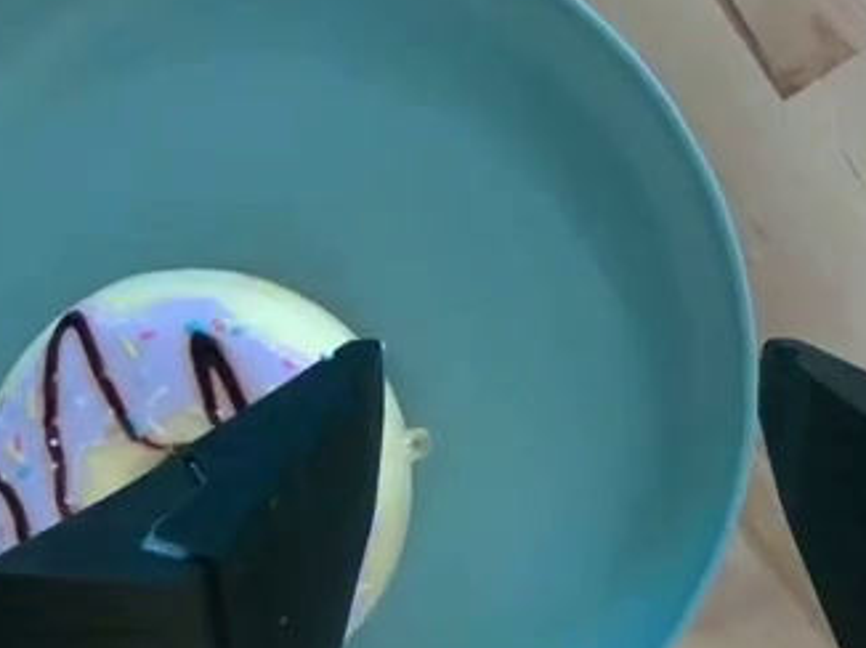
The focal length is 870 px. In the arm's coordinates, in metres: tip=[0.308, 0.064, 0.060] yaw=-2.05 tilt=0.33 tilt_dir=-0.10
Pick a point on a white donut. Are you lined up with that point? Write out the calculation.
White donut: pixel (131, 391)
Spot straight below the gripper: (602, 319)
Gap right in the image ~ -0.083 m
Gap up in the image ~ -0.011 m
Image right, in the arm's axes = (cos(yaw), sin(yaw)) = (cos(-2.05), sin(-2.05)) = (-0.461, -0.887)
Image up, in the arm's axes = (-sin(yaw), cos(yaw)) = (0.887, -0.461)
Move = gap right * image right + gap up * image up = -0.083 * (-0.461, -0.887) + (-0.011) * (0.887, -0.461) = (0.029, 0.079) m
Goal = tip + move = (0.308, 0.064) + (0.029, 0.079) = (0.337, 0.143) m
Length of the move = sqrt(0.029**2 + 0.079**2) = 0.084 m
Lined up (within 0.02 m)? 0.084 >= 0.02, so no
